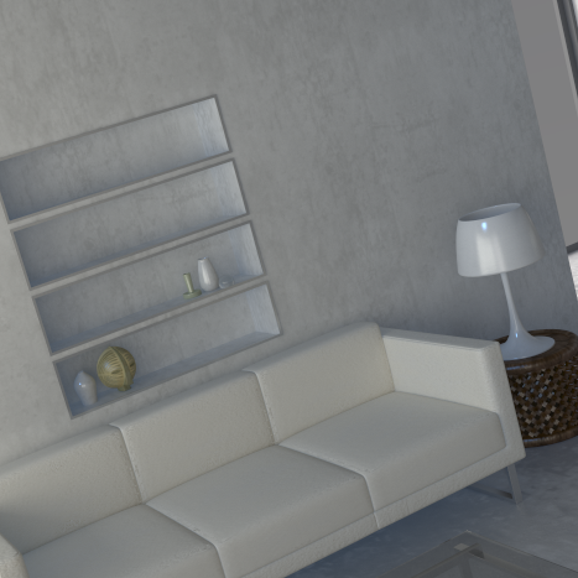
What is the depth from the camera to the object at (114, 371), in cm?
422.6
